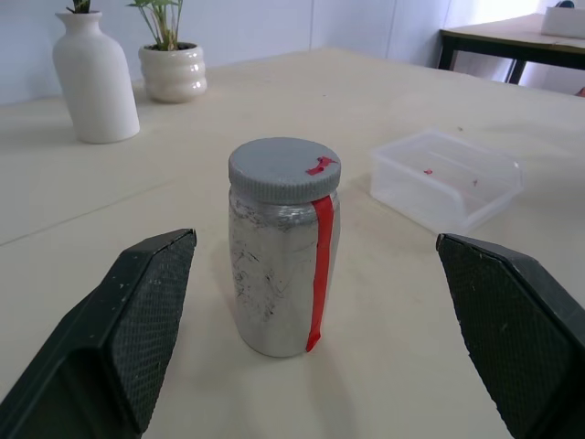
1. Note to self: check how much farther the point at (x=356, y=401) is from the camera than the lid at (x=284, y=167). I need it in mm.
About 24 millimeters.
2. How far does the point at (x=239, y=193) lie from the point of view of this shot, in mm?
About 150 millimeters.
